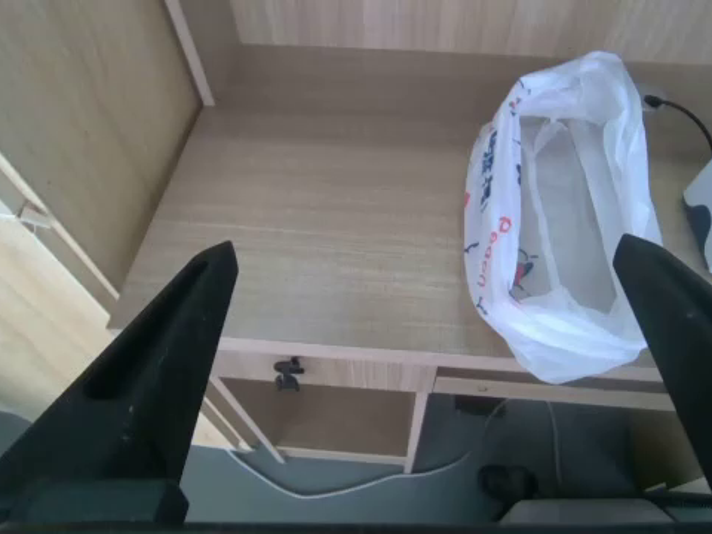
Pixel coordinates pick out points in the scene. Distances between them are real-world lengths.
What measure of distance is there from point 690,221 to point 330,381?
0.431 metres

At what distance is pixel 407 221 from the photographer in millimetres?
534

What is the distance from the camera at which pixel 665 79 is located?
66.9 cm

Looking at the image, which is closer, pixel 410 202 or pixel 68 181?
pixel 68 181

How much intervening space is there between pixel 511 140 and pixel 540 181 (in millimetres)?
107

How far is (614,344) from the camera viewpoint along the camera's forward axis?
367mm

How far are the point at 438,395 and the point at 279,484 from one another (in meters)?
0.400

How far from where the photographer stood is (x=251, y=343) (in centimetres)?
46.1

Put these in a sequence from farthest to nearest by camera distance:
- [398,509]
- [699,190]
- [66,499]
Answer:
[398,509] → [699,190] → [66,499]

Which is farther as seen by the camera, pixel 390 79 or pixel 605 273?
pixel 390 79

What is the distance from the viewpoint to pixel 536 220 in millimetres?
530

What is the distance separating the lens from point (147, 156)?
55.9cm

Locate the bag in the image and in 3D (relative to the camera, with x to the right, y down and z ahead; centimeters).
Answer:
(555,223), at (21.5, -4.7, 52.8)

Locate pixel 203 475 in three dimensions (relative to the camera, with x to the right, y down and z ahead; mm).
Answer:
(-326, 448, 1067)

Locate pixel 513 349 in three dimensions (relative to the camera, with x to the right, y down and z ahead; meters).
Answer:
(0.134, 0.071, 0.417)

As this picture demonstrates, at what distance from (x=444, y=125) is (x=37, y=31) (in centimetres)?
42.4

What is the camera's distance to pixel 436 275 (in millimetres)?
494

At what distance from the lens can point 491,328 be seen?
458 millimetres
